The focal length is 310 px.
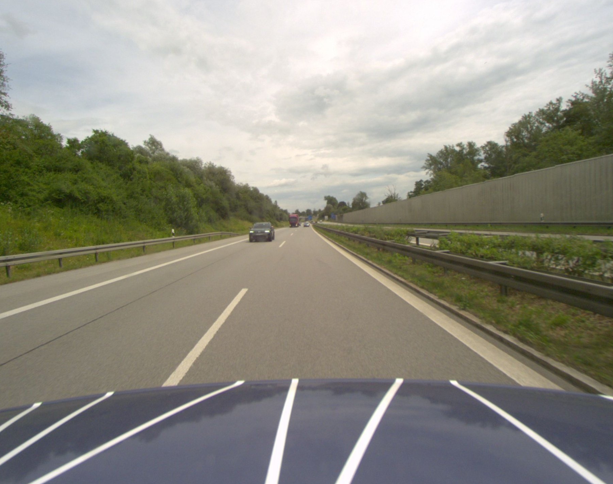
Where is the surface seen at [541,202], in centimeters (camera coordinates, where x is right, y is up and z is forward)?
(1765, 303, 2387)

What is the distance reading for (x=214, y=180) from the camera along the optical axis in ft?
225

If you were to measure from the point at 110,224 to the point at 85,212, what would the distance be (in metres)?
1.73

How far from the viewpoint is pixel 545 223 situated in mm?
21374

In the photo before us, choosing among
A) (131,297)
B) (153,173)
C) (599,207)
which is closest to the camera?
(131,297)

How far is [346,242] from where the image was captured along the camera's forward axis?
2003cm

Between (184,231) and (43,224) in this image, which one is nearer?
(43,224)

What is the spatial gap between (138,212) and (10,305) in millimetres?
22182

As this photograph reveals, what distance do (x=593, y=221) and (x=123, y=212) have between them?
3376 cm

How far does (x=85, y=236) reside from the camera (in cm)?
1848

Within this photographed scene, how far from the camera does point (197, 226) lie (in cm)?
3325

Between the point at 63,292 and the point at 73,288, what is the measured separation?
1.37 feet

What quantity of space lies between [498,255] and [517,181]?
24595 mm

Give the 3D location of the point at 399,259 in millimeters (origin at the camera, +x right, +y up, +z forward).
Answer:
(3124, -591, 10719)

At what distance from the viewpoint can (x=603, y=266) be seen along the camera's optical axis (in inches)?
175

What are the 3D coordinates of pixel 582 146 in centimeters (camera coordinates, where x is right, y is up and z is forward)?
(2268, 792, 2598)

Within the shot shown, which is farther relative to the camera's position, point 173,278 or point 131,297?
point 173,278

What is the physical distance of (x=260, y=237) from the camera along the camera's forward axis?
2456cm

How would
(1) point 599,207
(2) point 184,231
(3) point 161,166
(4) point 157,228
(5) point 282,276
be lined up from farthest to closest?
(3) point 161,166 → (2) point 184,231 → (4) point 157,228 → (1) point 599,207 → (5) point 282,276

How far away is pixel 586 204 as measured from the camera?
66.7 feet

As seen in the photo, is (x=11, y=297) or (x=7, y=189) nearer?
(x=11, y=297)

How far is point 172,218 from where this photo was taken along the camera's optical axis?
3240 cm

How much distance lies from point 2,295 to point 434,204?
4293cm
